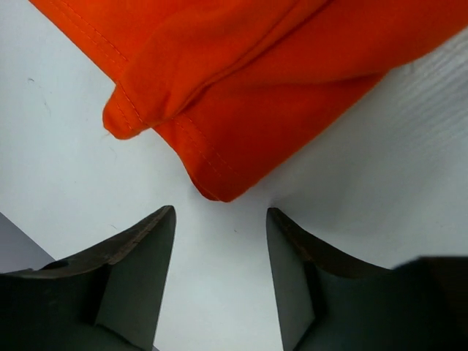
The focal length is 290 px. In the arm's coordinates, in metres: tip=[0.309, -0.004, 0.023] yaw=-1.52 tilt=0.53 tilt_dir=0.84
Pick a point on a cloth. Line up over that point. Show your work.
Cloth: pixel (238, 80)
Spot straight below the gripper: (229, 201)
Gap right in the picture: about 0.011 m
Gap up in the picture: about 0.069 m
Picture right, in the arm's axes = (cos(yaw), sin(yaw)) = (cos(-1.52), sin(-1.52)) = (0.051, -0.999)
Picture up, in the arm's axes = (-sin(yaw), cos(yaw)) = (0.999, 0.051)
Move = gap right * picture right + gap up * picture up = 0.011 * (0.051, -0.999) + 0.069 * (0.999, 0.051) = (0.069, -0.007) m
New position = tip + move = (0.309, -0.004) + (0.069, -0.007) = (0.378, -0.011) m
Distance to move = sqrt(0.069^2 + (-0.007)^2) = 0.069 m
Lined up before the move (within 0.02 m)? 0.069 >= 0.02, so no
